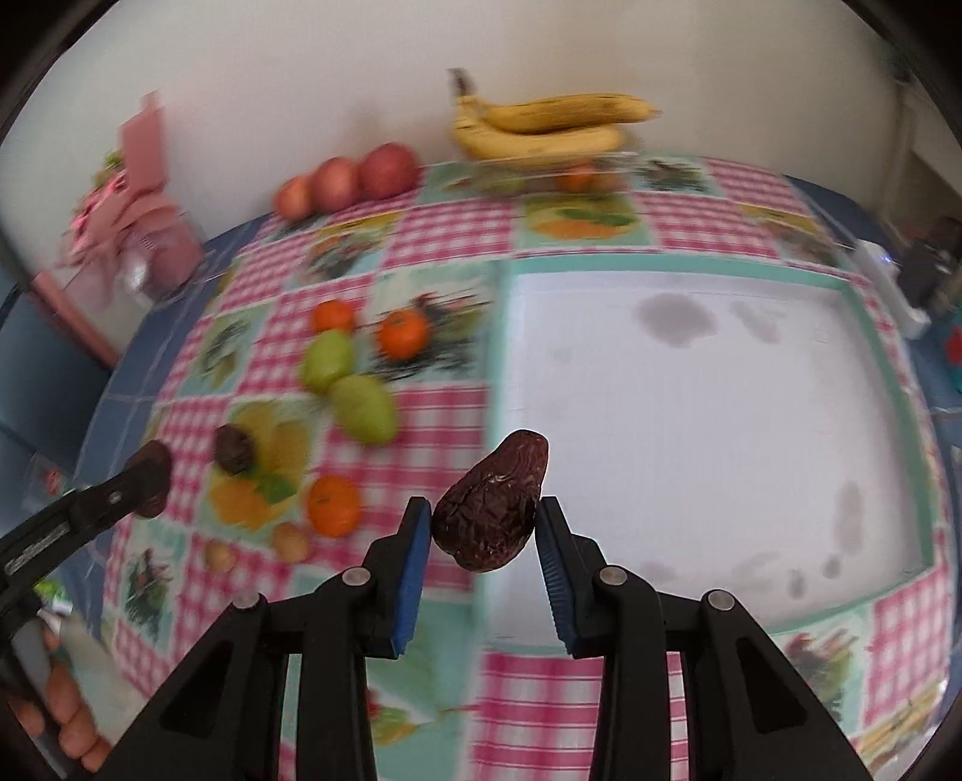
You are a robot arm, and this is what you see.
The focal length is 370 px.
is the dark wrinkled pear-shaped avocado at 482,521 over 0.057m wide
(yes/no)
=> No.
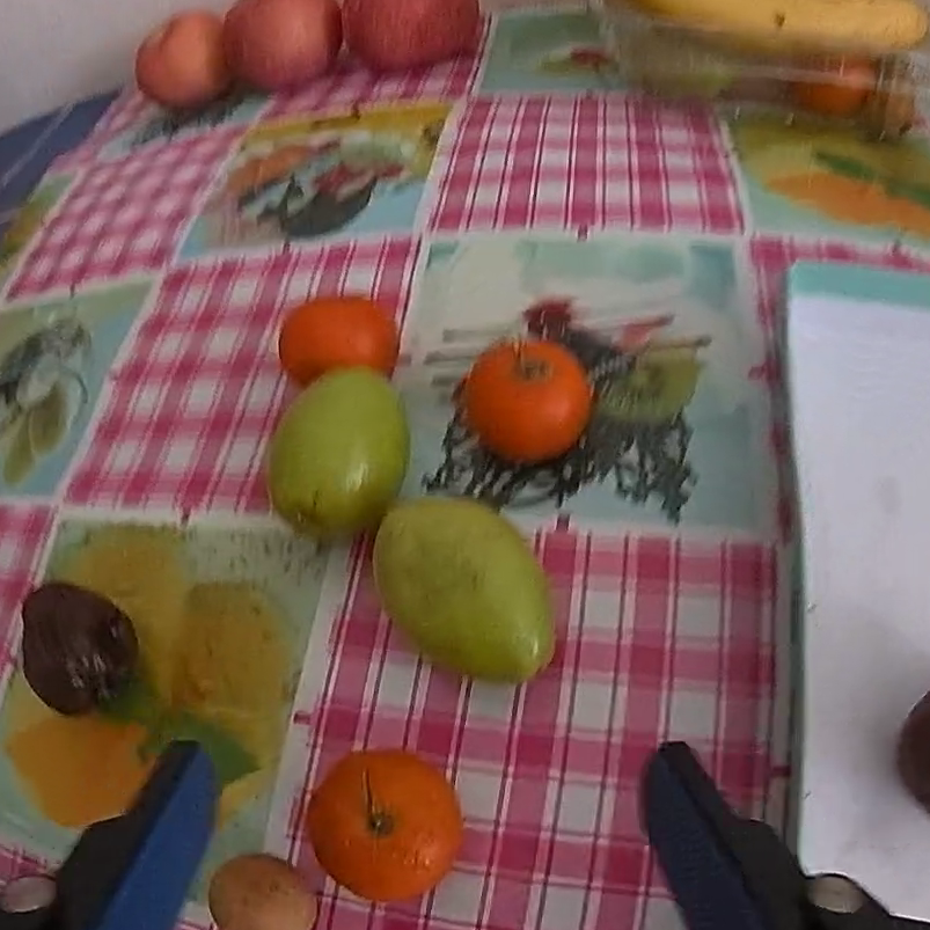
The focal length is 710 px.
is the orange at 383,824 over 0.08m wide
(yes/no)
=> No.
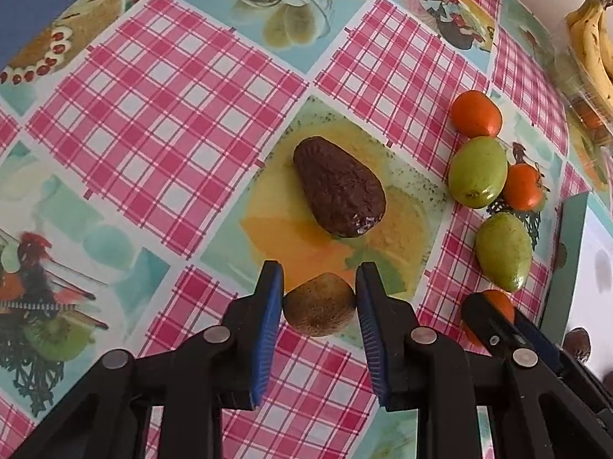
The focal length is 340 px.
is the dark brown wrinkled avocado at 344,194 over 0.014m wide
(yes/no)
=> Yes.
